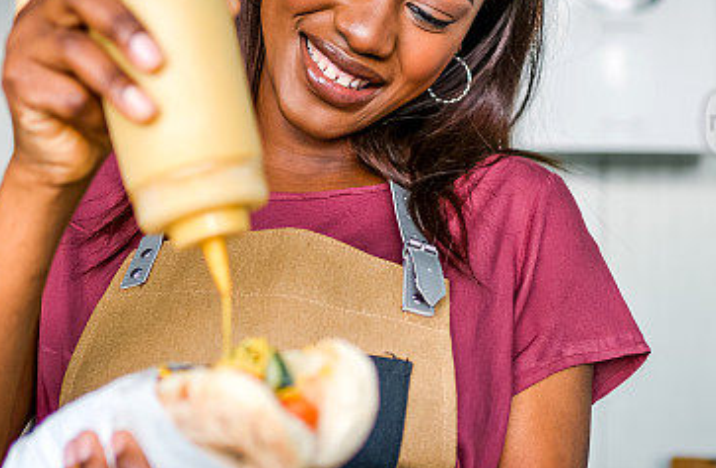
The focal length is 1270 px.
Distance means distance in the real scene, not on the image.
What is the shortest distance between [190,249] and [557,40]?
1.49m

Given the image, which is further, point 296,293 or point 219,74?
point 296,293

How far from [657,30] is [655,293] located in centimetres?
62

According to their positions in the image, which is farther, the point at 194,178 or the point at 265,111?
the point at 265,111

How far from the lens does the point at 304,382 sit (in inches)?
34.2

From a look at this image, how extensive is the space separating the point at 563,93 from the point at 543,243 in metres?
1.49

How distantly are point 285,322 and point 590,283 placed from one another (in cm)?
30

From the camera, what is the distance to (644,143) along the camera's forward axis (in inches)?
107

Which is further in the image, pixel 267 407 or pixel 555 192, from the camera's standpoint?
pixel 555 192

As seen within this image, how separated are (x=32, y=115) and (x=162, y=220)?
13 cm

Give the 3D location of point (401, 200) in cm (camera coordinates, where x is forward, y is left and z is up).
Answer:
(132, -4, 4)

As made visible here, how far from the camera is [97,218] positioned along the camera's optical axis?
4.27ft

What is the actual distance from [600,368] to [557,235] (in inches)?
5.3

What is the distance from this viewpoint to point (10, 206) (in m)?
0.91

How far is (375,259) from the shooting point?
4.21 ft

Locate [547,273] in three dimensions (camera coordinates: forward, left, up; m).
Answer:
(1.27, -0.19, -0.04)

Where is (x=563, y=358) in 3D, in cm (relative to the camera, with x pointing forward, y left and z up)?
(120, -19, -12)

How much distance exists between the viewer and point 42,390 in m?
1.23

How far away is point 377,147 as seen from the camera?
1376 mm

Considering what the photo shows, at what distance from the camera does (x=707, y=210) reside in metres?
2.92

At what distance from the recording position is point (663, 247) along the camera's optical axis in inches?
115
